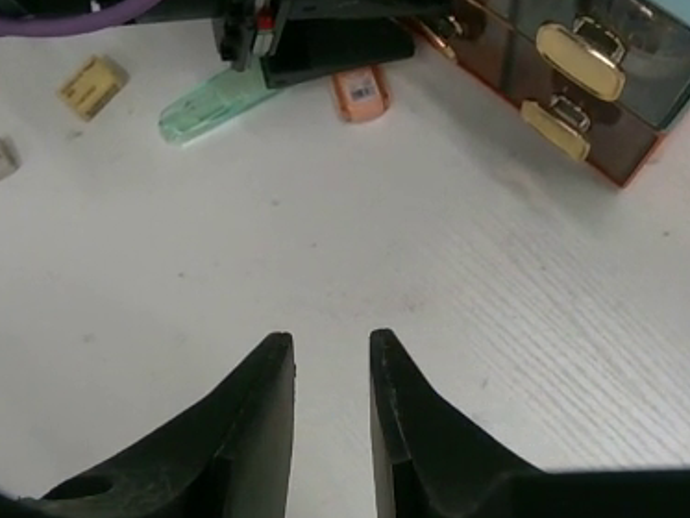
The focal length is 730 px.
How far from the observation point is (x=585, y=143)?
0.337 metres

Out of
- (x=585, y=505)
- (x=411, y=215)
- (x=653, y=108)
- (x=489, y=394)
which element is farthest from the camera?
(x=411, y=215)

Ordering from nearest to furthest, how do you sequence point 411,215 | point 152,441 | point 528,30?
1. point 152,441
2. point 528,30
3. point 411,215

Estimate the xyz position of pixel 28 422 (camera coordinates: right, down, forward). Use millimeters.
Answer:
(-167, 87, 388)

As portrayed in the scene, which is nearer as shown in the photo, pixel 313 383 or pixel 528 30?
pixel 528 30

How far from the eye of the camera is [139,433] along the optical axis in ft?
1.243

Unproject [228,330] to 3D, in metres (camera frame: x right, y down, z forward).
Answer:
(-0.061, 0.037, 0.386)

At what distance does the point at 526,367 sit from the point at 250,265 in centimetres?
15.2

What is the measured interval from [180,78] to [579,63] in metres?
0.239

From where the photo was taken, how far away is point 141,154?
41.6 cm

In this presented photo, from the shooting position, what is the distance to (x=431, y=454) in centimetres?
8.5

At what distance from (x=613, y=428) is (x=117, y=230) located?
27.9 centimetres

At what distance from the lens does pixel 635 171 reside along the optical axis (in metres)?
0.347

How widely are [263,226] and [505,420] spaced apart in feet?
0.529

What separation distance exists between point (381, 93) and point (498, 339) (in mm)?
146

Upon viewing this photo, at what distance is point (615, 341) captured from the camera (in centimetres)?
36.0

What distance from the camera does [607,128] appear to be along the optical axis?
33.1 centimetres

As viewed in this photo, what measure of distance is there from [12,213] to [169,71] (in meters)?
0.121

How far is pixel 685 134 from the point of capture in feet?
1.246

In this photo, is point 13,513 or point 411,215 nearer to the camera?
point 13,513

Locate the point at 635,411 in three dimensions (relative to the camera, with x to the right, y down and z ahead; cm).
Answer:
(14.1, 7.4, 35.1)

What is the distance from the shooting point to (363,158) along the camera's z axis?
0.399 m

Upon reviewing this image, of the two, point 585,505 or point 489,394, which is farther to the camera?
point 489,394
